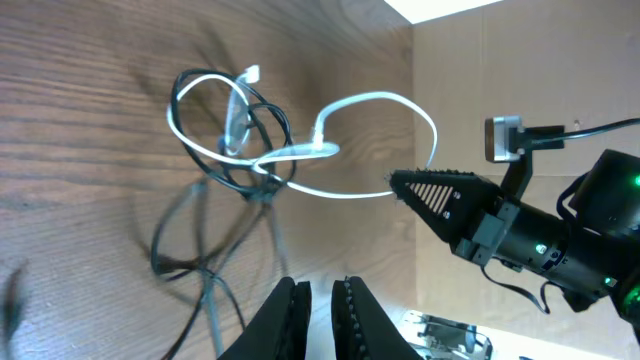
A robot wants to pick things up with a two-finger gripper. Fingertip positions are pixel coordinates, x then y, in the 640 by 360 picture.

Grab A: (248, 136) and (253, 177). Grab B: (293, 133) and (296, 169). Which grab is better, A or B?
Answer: B

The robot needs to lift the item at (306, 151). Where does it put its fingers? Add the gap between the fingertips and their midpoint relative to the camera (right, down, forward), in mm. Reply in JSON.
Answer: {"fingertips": [[288, 139], [291, 165]], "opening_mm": 35, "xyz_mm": [-44, -38, 441]}

